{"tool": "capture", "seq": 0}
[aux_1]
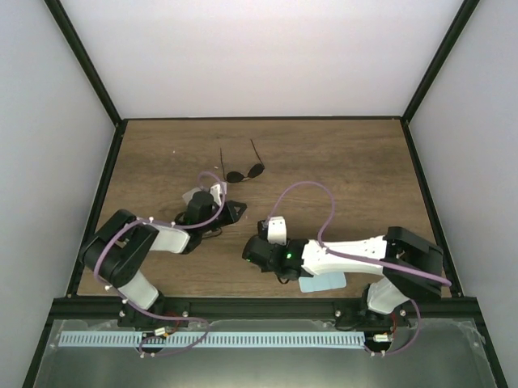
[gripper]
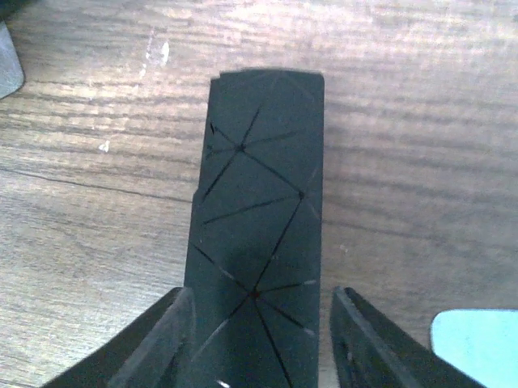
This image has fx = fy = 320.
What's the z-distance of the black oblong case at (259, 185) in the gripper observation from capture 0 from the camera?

0.118 m

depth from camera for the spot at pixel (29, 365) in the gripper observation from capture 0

0.147 m

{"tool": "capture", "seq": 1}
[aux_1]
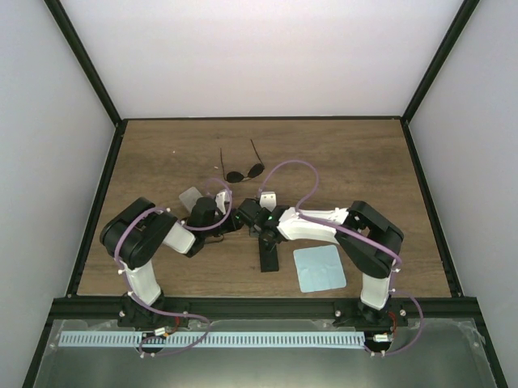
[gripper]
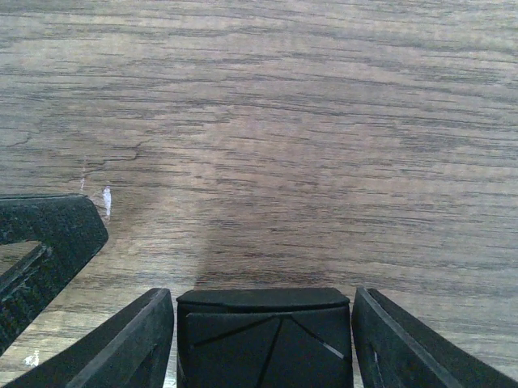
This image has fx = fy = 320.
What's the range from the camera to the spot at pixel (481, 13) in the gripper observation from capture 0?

0.168 m

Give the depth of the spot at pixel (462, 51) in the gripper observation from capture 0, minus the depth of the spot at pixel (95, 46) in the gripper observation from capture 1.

0.035 m

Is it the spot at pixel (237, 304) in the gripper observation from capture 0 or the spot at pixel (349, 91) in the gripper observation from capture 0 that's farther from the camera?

the spot at pixel (349, 91) in the gripper observation from capture 0

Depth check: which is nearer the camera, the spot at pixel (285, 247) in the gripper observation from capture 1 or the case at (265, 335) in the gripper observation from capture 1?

the case at (265, 335) in the gripper observation from capture 1

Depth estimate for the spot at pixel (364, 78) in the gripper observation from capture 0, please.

0.165 m

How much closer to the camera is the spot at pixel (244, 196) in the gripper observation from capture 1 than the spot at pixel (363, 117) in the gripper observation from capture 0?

0.039 m

